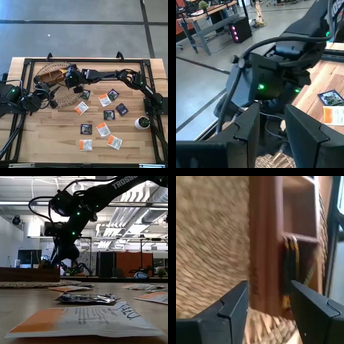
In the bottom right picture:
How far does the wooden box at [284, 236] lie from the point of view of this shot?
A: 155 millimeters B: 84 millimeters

A: 155 millimeters

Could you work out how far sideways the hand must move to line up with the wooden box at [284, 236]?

Right: 18 millimeters

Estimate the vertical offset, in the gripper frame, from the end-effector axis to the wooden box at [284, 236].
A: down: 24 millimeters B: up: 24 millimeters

B: up: 24 millimeters

